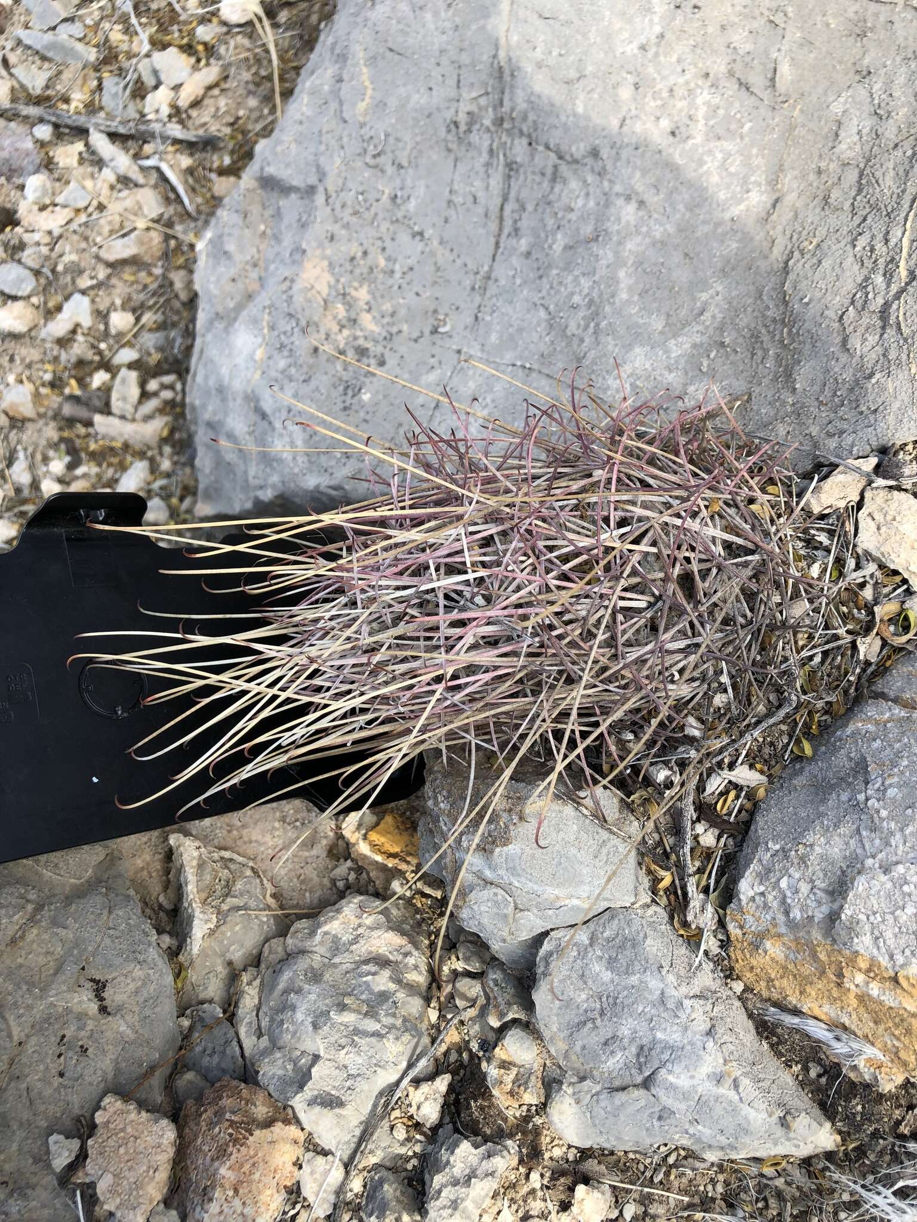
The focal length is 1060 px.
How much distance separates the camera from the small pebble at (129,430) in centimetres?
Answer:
44.6 cm
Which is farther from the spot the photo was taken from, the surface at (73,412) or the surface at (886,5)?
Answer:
The surface at (73,412)
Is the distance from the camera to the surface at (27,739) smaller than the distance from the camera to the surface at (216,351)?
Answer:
Yes
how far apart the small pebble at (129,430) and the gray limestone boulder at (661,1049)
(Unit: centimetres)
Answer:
31.4 cm
